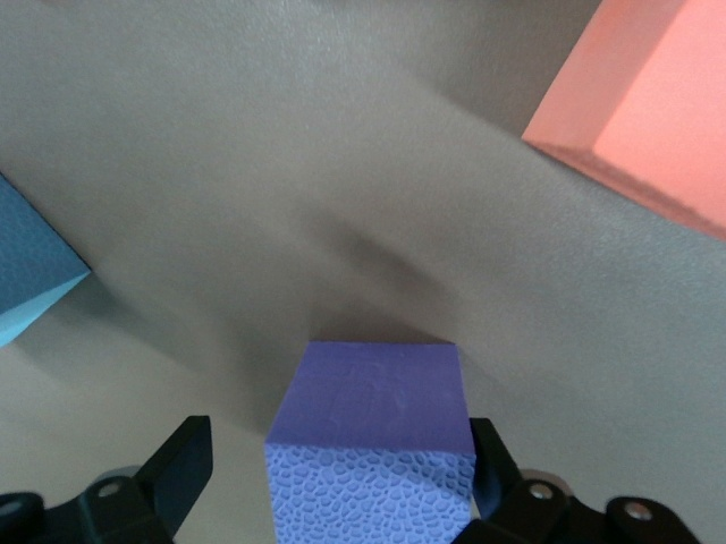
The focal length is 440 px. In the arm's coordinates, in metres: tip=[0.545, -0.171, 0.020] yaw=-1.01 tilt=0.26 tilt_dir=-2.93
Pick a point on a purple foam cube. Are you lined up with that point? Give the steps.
Purple foam cube: at (369, 447)
Spot straight below the gripper: (338, 442)
Error right in the image: about 0.014 m
Error up in the image: about 0.026 m
Image right, in the arm's axes = (cos(yaw), sin(yaw)) = (cos(-1.01), sin(-1.01)) = (0.532, -0.847)
Image up, in the arm's axes = (-sin(yaw), cos(yaw)) = (0.847, 0.532)
Move = error right * image right + error up * image up = 0.014 * (0.532, -0.847) + 0.026 * (0.847, 0.532) = (0.029, 0.002) m
Goal = tip + move = (0.545, -0.171) + (0.029, 0.002) = (0.574, -0.169) m
Length of the move = sqrt(0.029^2 + 0.002^2) = 0.029 m
Lined up (within 0.02 m)? 0.029 >= 0.02, so no
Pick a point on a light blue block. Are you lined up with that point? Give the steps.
Light blue block: at (41, 269)
Spot straight below the gripper: (338, 442)
Error right in the image: about -0.111 m
Error up in the image: about 0.065 m
Image right, in the arm's axes = (cos(yaw), sin(yaw)) = (cos(-1.01), sin(-1.01)) = (0.532, -0.847)
Image up, in the arm's axes = (-sin(yaw), cos(yaw)) = (0.847, 0.532)
Move = error right * image right + error up * image up = -0.111 * (0.532, -0.847) + 0.065 * (0.847, 0.532) = (-0.004, 0.129) m
Goal = tip + move = (0.545, -0.171) + (-0.004, 0.129) = (0.541, -0.042) m
Length of the move = sqrt((-0.004)^2 + 0.129^2) = 0.129 m
Lined up (within 0.02 m)? 0.129 >= 0.02, so no
